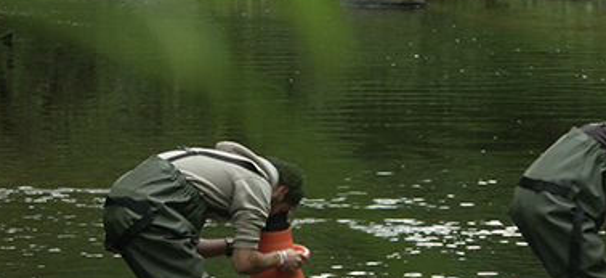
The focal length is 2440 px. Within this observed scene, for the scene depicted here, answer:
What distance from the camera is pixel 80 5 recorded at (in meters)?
3.52

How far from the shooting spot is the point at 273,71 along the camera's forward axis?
3803 millimetres

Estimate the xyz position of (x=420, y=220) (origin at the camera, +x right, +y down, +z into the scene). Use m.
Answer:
(0.93, 0.64, 19.13)

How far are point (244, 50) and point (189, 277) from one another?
363 inches

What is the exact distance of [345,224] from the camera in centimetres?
1898

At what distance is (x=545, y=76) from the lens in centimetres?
4210

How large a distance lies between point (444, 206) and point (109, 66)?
17.4 m

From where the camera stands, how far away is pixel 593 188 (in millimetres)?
12635

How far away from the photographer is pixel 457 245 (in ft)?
58.3

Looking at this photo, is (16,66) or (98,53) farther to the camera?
(16,66)

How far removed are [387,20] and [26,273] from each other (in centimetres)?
4406

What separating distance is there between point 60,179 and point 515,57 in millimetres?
26018

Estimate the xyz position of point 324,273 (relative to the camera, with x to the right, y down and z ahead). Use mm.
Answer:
(143, 888, 16066)

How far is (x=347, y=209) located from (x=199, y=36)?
17808 mm

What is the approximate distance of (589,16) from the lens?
6461 centimetres

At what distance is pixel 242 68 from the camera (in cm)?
327

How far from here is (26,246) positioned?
692 inches

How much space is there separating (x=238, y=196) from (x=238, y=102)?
9252 millimetres

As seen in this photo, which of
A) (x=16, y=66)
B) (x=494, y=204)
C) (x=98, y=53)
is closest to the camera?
(x=98, y=53)

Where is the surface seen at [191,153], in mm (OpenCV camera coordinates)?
(-598, 78, 13103)

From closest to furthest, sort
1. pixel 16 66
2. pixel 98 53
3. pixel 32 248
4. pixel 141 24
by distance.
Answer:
pixel 141 24 < pixel 98 53 < pixel 32 248 < pixel 16 66

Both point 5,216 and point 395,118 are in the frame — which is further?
point 395,118

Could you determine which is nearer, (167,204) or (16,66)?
(167,204)
